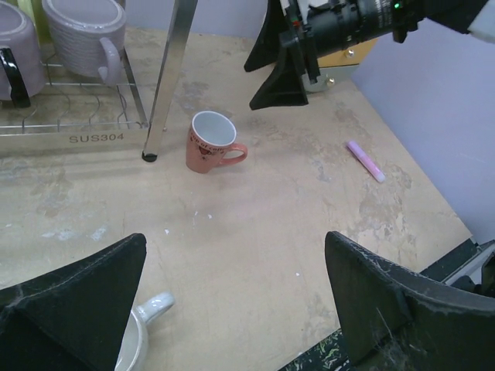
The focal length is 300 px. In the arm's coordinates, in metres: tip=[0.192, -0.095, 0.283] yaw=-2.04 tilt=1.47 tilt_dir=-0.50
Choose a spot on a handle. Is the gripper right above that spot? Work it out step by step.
Handle: at (158, 304)
Spot straight below the gripper: (155, 337)
Error right in the image ≈ -0.011 m
Error up in the image ≈ 0.017 m
Image right, in the arm's axes = (cos(yaw), sin(yaw)) = (cos(-2.04), sin(-2.04)) = (-0.452, -0.892)
Image up, in the arm's axes = (-sin(yaw), cos(yaw)) = (0.892, -0.452)
Move = error right · image right + error up · image up = -0.011 · (-0.452, -0.892) + 0.017 · (0.892, -0.452) = (0.020, 0.002) m
Target = tip + move = (0.192, -0.095) + (0.020, 0.002) = (0.212, -0.093) m
Length of the move = √(0.020² + 0.002²) = 0.02010 m
Lined up (within 0.02 m)? 0.02010 ≥ 0.02, so no
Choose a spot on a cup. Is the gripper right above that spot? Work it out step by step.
Cup: at (202, 141)
Spot straight below the gripper: (155, 337)
Error right in the image ≈ 0.009 m
Error up in the image ≈ 0.241 m
Image right, in the arm's axes = (cos(yaw), sin(yaw)) = (cos(-2.04), sin(-2.04)) = (-0.452, -0.892)
Image up, in the arm's axes = (-sin(yaw), cos(yaw)) = (0.892, -0.452)
Move = error right · image right + error up · image up = 0.009 · (-0.452, -0.892) + 0.241 · (0.892, -0.452) = (0.211, -0.117) m
Target = tip + move = (0.192, -0.095) + (0.211, -0.117) = (0.403, -0.212) m
Length of the move = √(0.211² + (-0.117)²) = 0.241 m
Lined up (within 0.02 m)? 0.241 ≥ 0.02, so no
